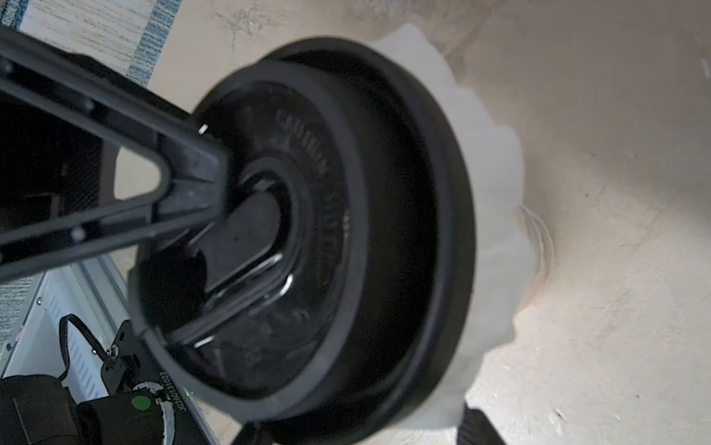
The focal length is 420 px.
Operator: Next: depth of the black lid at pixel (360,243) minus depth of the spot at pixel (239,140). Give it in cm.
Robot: -2.5
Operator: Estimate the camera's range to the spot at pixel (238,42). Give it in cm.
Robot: 39.6
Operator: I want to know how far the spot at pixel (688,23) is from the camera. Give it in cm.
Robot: 20.0
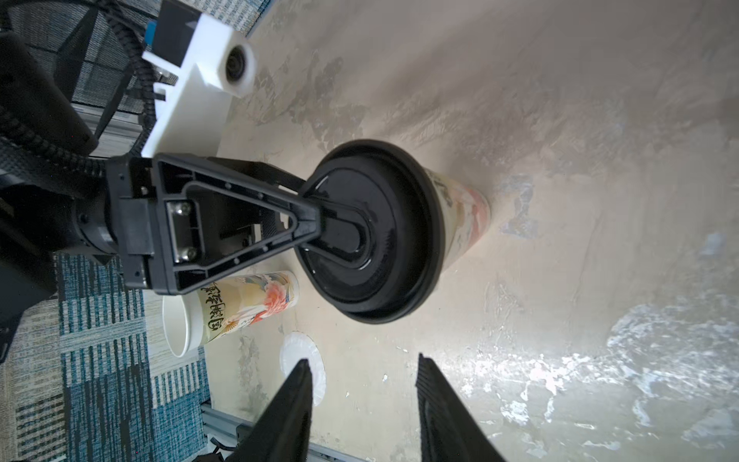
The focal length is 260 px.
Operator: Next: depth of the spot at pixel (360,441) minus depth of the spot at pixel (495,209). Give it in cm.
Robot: 11.6
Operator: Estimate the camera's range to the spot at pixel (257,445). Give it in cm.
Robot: 6.0
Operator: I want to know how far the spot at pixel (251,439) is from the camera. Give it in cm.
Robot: 6.1
